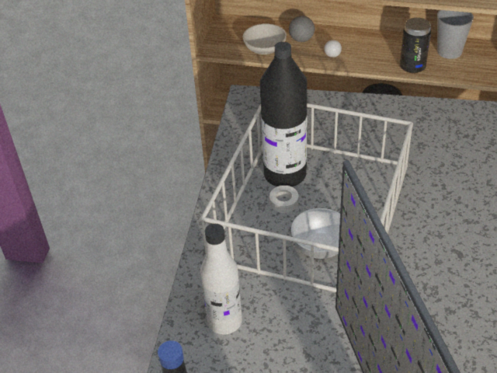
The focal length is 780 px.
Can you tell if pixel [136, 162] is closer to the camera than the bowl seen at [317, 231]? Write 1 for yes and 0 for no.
0
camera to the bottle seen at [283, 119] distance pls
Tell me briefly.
About 145 cm from the camera.
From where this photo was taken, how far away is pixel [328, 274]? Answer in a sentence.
I'd estimate 141 cm.
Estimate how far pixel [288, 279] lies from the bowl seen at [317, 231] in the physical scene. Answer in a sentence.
I'd say 13 cm.
